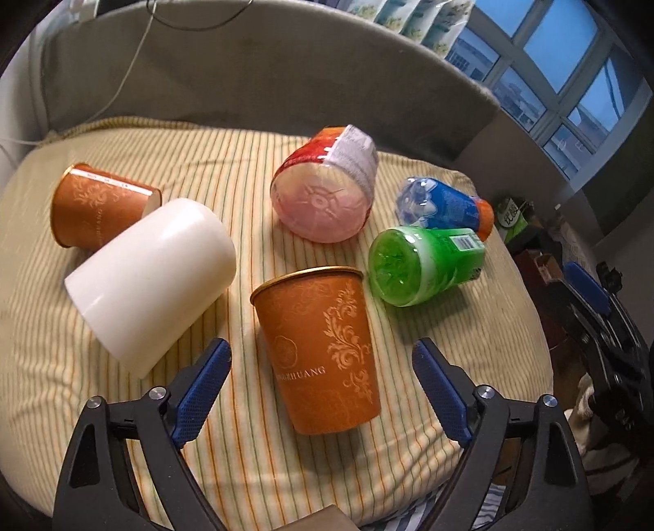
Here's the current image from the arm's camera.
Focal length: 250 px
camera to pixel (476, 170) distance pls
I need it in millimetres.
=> I'd say 482 mm.
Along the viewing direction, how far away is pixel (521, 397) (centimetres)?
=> The depth is 20.0 cm.
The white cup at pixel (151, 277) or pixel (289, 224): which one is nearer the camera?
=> Should be the white cup at pixel (151, 277).
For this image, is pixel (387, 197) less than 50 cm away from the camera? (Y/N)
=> Y.
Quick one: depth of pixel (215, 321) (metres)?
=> About 0.160 m.
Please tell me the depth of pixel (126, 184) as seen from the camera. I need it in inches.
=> About 5.1 in from the camera.
